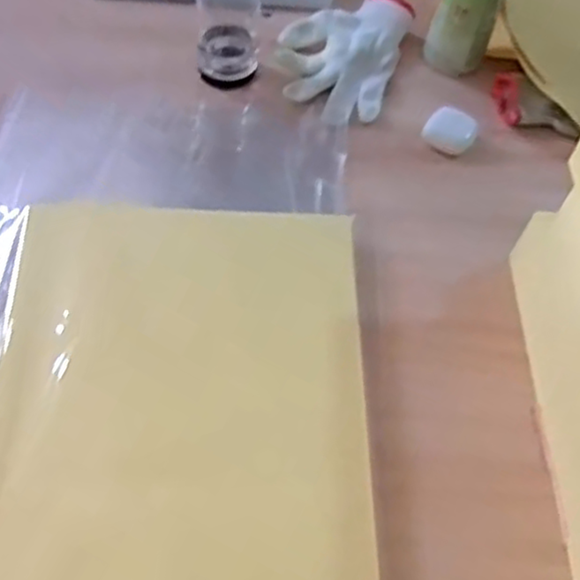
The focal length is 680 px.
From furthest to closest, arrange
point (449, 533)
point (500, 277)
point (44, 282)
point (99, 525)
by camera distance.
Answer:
point (500, 277), point (44, 282), point (449, 533), point (99, 525)

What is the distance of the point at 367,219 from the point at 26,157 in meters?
0.34

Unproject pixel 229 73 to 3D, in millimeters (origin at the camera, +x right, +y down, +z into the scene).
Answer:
(-68, -233, 763)

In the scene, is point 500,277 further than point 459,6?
No

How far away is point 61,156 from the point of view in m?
0.67

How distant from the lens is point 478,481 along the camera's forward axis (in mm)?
539

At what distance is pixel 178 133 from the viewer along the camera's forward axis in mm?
711

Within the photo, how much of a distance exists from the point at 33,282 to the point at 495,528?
0.42 meters

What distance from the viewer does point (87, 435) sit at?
48.4 cm

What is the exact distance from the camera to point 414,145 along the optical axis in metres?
0.73

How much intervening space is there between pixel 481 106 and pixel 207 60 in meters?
0.29

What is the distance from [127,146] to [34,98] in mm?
114

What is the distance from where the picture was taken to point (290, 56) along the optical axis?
761 mm

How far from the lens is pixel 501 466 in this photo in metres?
0.55

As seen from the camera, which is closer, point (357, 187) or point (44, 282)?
point (44, 282)

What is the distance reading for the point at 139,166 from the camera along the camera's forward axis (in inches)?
26.64

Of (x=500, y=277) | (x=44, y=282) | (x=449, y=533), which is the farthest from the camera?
(x=500, y=277)

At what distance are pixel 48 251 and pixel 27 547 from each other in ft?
0.86

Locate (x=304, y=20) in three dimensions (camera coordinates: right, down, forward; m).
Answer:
(0.012, -0.295, 0.792)

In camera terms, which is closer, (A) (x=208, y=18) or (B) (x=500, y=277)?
(B) (x=500, y=277)

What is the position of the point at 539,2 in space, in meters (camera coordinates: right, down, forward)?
(0.244, -0.283, 0.746)

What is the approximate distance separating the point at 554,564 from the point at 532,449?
0.288 feet

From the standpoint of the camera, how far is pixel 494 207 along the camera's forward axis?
2.291 feet
